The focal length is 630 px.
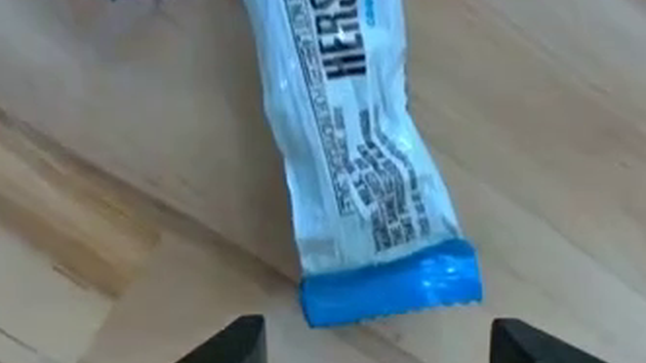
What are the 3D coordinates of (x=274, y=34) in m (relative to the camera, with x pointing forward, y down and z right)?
(0.105, -0.024, -0.008)

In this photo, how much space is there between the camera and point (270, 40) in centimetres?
10.5

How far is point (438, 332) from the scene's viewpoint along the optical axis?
131 millimetres

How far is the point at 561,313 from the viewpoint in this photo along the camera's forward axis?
13.2 centimetres

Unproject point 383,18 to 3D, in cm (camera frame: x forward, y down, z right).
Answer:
(10.9, -2.7, 1.0)

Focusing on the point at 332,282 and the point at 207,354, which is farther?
the point at 332,282

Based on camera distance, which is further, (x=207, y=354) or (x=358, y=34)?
(x=358, y=34)

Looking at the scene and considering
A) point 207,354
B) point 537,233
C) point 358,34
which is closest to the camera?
point 207,354

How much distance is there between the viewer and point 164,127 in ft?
0.401

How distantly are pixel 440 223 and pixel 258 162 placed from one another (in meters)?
0.037

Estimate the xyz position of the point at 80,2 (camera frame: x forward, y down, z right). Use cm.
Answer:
(11.8, -3.2, -4.4)

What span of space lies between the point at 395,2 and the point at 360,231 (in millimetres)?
39

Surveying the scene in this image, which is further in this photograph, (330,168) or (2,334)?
(2,334)

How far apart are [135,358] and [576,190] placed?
9.7 cm

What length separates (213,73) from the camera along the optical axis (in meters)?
0.121

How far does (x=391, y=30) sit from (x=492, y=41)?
0.024m

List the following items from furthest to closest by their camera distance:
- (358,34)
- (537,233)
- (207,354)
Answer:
(537,233), (358,34), (207,354)

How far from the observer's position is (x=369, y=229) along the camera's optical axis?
11.0 centimetres

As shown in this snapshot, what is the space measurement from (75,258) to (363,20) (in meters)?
0.073

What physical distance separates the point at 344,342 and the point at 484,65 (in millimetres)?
62

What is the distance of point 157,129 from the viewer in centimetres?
12.2

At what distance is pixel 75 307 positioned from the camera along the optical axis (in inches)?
5.00

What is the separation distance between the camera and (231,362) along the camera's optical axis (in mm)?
83
